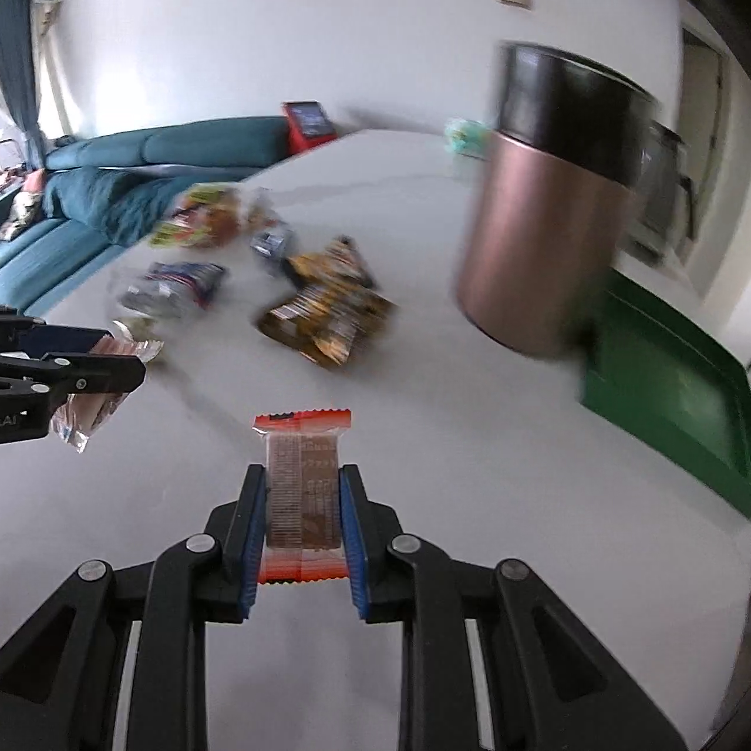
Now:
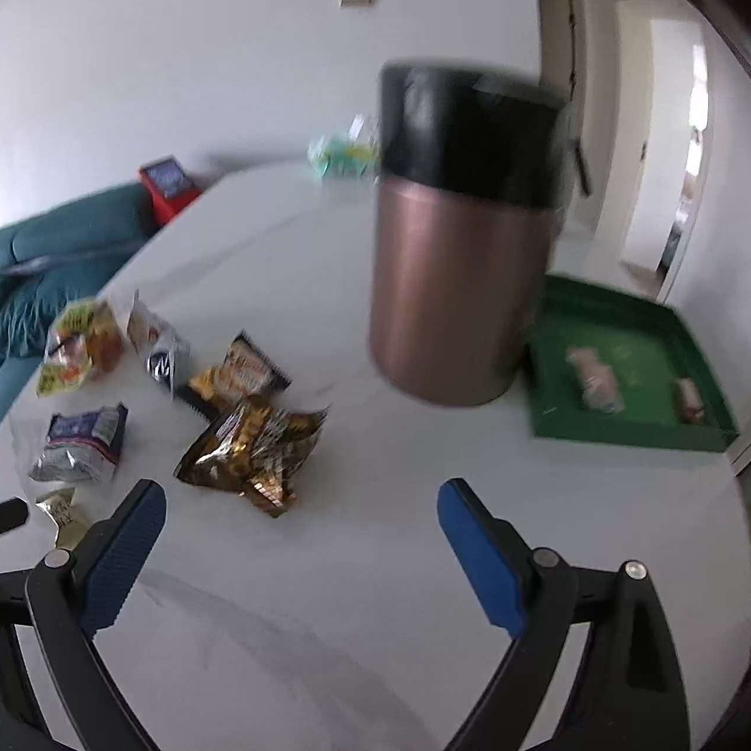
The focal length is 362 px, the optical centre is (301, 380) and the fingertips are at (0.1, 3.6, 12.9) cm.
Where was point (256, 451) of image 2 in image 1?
[334, 314]
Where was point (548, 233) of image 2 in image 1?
[621, 211]
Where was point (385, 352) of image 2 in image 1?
[469, 289]
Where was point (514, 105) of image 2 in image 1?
[605, 82]
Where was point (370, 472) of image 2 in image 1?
[423, 372]
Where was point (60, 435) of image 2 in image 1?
[162, 272]
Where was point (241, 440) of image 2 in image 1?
[324, 302]
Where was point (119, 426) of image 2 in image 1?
[217, 281]
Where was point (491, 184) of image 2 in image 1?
[580, 154]
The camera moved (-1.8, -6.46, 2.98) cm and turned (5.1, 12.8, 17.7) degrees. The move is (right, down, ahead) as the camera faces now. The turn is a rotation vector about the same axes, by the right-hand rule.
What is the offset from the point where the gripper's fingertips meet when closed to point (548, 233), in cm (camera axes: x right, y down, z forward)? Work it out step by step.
Match in image 1: (621, 211)
Lens distortion: too large to triangulate
Depth by eye ~ 17.4 cm
Right of the camera ~ 15.5 cm
Down from the camera ~ -9.2 cm
Offset = (right, down, depth) - fingertips = (15.5, -9.2, 17.4) - (0.1, 3.6, 12.9) = (15.4, -12.8, 4.5) cm
If I closed now, would that point be between the fingertips? no
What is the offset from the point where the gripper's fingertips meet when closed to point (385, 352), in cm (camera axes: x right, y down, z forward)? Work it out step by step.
Match in image 1: (469, 289)
Lens distortion: too large to triangulate
Depth by eye ~ 28.2 cm
Right of the camera ~ 6.7 cm
Down from the camera ~ -2.2 cm
Offset = (right, down, depth) - fingertips = (6.7, -2.2, 28.2) - (0.1, 3.6, 12.9) = (6.6, -5.8, 15.3) cm
If I closed now, would that point be between the fingertips? no
